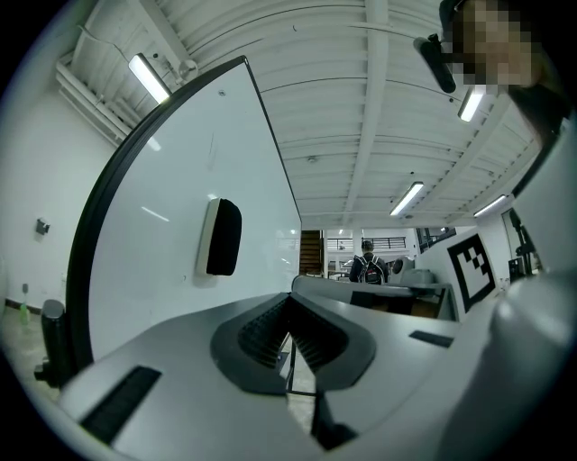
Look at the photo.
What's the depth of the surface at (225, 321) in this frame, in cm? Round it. 6 cm
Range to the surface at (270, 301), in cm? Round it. 9 cm
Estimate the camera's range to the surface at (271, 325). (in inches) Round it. 3 in
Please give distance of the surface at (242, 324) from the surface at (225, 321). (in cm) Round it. 1 cm
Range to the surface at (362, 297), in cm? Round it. 8 cm
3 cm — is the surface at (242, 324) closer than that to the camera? nope
